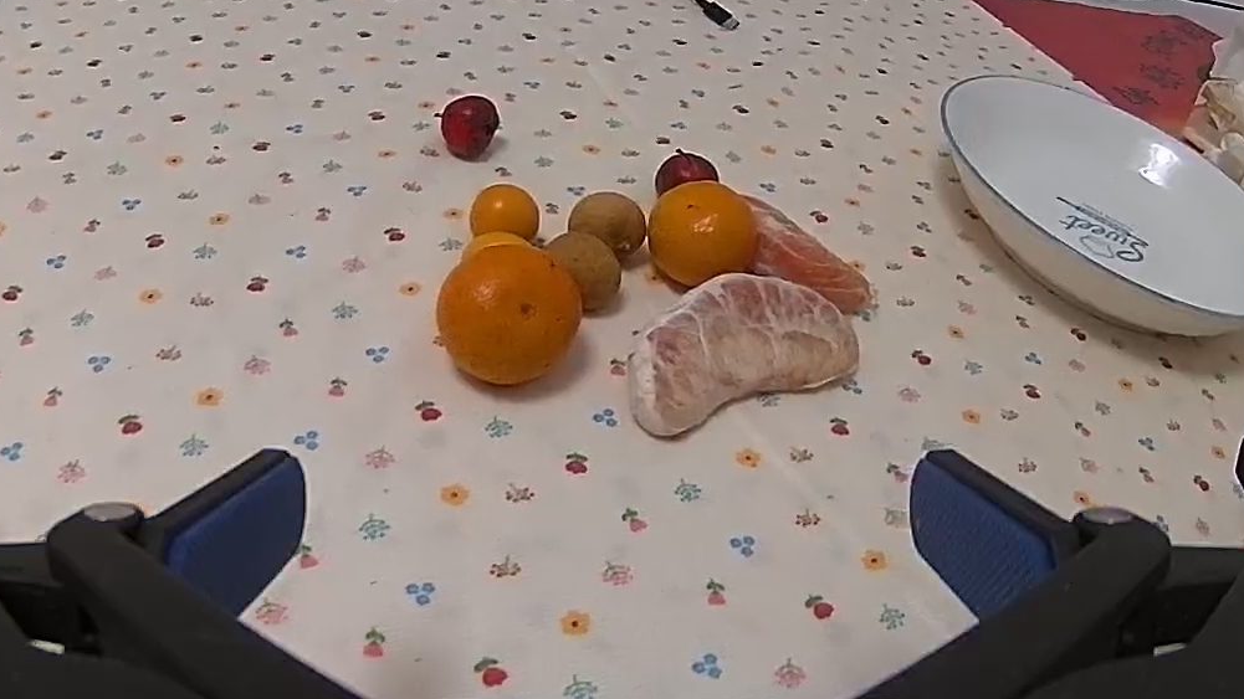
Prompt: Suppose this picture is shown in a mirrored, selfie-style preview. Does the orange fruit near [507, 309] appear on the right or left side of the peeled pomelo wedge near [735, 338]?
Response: right

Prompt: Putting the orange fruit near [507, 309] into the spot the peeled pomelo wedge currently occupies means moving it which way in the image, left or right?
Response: right

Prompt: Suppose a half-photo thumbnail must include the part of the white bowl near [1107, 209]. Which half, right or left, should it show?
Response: right

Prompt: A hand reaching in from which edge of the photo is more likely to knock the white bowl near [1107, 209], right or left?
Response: right

